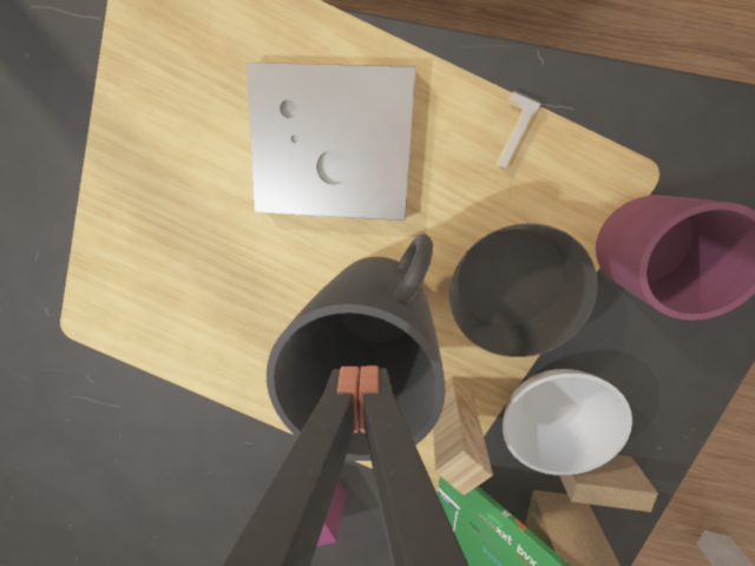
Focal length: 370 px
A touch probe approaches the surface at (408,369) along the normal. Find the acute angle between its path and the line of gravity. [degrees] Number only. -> 86
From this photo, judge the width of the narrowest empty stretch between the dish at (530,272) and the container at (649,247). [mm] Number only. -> 15
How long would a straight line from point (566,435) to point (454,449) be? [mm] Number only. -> 140
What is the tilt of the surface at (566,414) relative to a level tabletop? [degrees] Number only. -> 1
